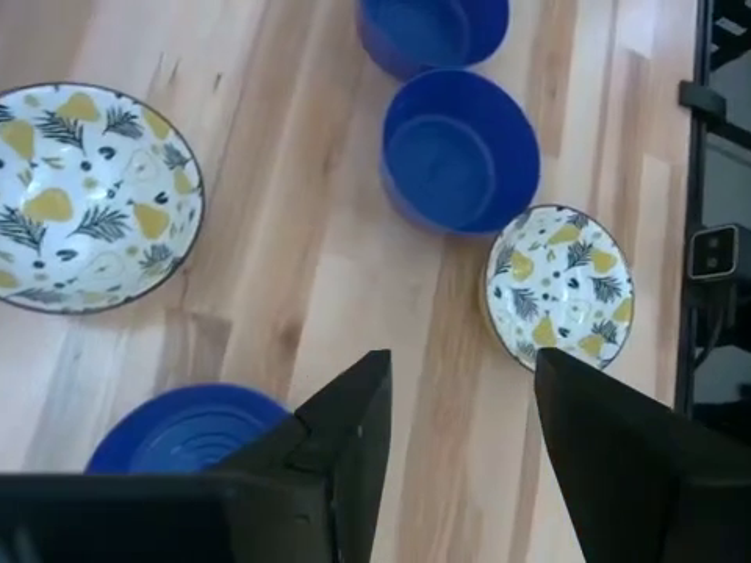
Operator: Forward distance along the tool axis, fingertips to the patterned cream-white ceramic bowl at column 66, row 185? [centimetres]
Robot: ~19.9 cm
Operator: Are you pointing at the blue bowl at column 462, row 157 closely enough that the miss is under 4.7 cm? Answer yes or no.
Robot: Yes
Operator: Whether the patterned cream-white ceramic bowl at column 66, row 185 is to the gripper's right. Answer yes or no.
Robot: No
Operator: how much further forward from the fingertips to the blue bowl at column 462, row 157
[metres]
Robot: ~0.316 m
